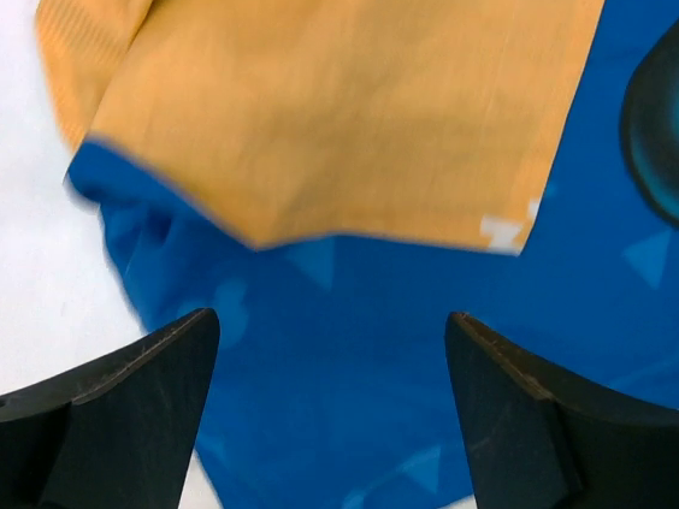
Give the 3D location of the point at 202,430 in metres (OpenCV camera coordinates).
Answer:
(-0.081, 0.104, 0.277)

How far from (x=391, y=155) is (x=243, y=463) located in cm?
20.3

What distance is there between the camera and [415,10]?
0.216m

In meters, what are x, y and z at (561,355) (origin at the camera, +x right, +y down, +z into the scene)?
(0.135, 0.061, 0.280)

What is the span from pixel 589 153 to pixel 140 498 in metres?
0.256

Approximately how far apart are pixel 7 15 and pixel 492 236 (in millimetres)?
256

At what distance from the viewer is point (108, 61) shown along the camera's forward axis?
218mm

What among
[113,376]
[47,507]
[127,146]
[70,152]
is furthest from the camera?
[70,152]

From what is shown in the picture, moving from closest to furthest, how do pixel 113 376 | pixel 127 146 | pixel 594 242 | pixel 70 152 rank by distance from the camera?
pixel 113 376 → pixel 127 146 → pixel 70 152 → pixel 594 242

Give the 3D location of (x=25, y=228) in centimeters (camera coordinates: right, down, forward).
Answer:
(-16.0, -1.3, 24.1)

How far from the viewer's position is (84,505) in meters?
0.077

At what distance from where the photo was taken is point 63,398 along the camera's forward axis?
77 mm

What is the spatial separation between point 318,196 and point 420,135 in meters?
0.059

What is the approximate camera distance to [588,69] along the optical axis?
239mm

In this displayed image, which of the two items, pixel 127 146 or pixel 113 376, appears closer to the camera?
pixel 113 376

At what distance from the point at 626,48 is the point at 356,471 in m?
0.283

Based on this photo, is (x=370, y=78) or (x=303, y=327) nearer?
(x=370, y=78)

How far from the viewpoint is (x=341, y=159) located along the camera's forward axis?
0.764 feet

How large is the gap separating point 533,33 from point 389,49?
73mm

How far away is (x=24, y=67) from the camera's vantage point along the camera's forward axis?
0.221 m

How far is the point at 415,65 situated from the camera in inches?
8.81

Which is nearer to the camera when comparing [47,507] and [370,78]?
[47,507]

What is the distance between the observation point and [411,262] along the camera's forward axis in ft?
0.848
